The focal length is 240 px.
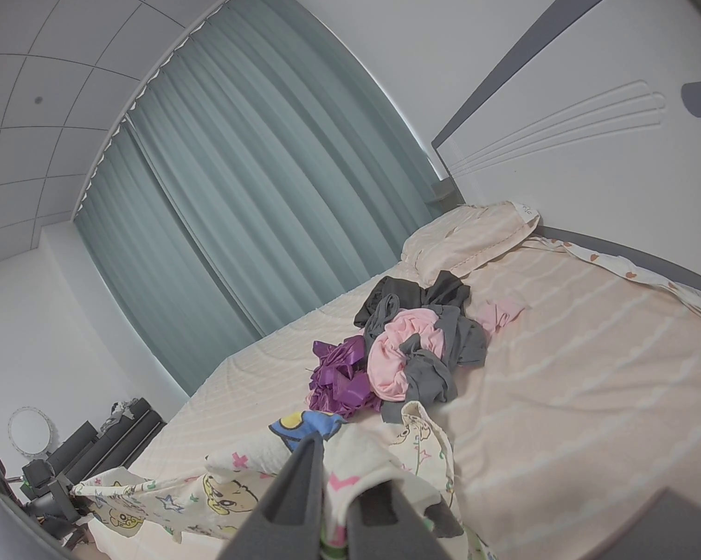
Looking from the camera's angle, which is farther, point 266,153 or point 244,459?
point 266,153

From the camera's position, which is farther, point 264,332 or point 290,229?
point 264,332

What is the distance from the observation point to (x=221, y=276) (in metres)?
1.787

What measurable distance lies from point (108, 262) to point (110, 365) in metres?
1.172

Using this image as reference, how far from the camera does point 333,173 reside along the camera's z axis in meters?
1.505

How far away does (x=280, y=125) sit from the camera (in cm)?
144.2

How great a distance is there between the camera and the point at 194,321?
6.379 ft

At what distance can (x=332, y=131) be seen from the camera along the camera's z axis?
145.9cm

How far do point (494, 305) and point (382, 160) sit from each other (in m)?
1.345

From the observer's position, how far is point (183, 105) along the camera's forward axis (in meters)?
1.424

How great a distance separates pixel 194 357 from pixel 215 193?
1.639 meters

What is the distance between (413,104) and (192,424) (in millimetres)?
1855

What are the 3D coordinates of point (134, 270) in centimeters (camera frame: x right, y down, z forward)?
(-217.3, -15.4, 188.3)

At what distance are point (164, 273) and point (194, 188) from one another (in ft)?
2.809

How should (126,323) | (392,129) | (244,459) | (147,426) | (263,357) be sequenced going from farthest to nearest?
(126,323) > (147,426) > (392,129) > (263,357) > (244,459)

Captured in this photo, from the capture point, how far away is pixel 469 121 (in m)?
0.699

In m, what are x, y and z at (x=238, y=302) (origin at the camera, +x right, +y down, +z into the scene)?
(-0.921, 0.177, 1.840)

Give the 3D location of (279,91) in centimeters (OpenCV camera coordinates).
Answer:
(-44.6, -130.4, 138.5)

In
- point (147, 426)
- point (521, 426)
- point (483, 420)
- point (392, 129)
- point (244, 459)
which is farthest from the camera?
point (147, 426)

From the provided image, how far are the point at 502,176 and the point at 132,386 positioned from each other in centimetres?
339.5

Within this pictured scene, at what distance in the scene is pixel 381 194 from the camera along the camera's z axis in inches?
61.71

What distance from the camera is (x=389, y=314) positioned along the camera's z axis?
60.5 cm
